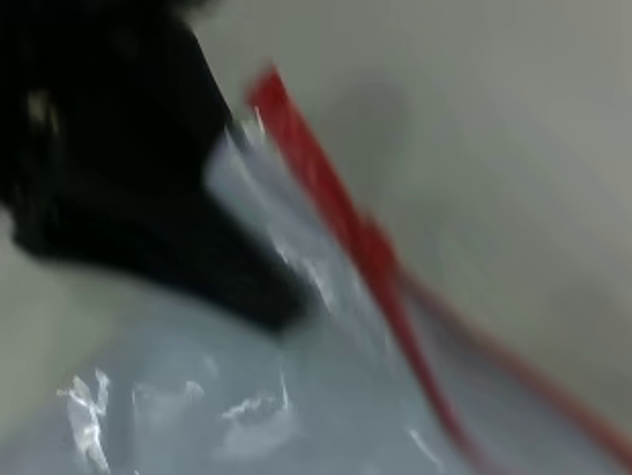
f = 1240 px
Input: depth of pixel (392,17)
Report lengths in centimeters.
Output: 43.7 cm
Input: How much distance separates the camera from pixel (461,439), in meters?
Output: 0.333 m
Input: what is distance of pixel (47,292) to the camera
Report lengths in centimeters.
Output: 41.7 cm
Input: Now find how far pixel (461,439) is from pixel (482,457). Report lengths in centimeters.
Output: 0.8 cm
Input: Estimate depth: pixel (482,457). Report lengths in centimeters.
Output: 32.9 cm
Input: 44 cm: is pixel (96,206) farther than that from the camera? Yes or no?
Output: no
